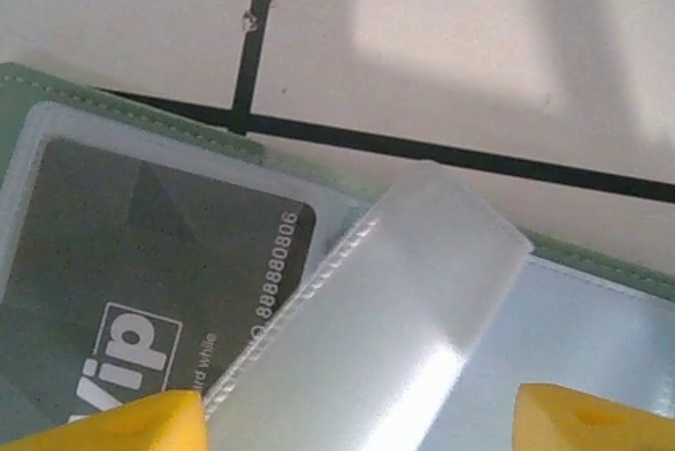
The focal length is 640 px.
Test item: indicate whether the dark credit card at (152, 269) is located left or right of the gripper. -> Left
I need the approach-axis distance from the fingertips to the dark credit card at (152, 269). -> Approx. 1.6 in
